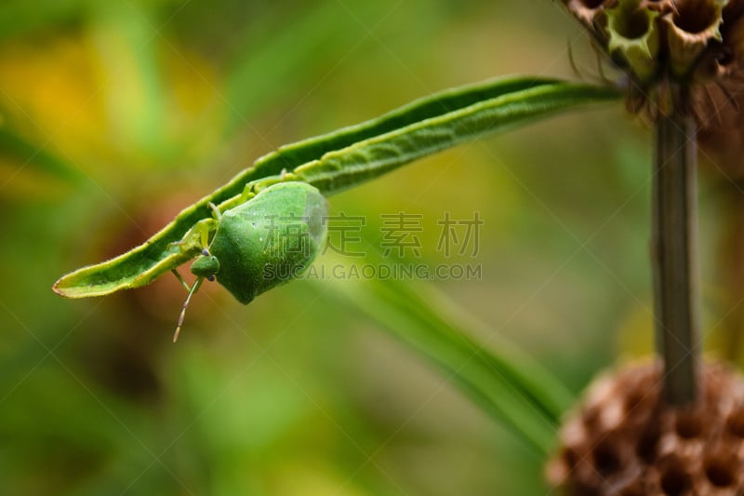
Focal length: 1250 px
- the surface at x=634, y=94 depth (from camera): 117 mm.
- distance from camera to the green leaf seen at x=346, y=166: 113 mm.
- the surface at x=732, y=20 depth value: 113 mm.
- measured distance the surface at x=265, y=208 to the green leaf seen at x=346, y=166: 10 mm.
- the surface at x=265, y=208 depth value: 117 mm.
